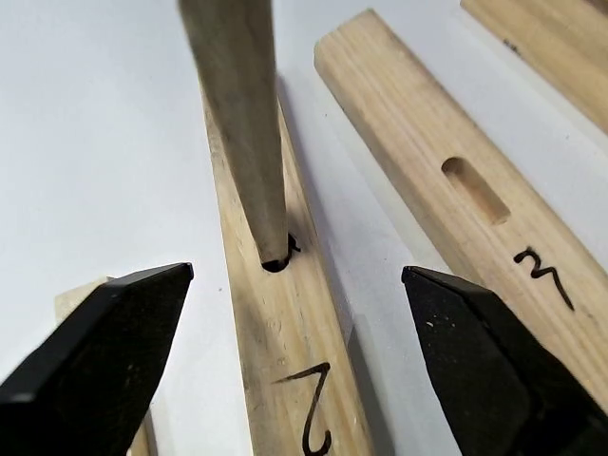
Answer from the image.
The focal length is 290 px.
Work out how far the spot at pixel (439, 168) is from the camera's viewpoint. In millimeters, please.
That's 113 mm.
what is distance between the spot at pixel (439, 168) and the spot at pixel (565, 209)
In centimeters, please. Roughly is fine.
About 6 cm.
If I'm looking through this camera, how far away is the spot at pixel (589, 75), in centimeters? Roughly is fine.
Its depth is about 12 cm.
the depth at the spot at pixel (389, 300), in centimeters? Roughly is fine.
About 12 cm.
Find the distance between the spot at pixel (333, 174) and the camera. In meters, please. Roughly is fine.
Roughly 0.14 m.
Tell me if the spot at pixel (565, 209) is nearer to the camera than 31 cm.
yes
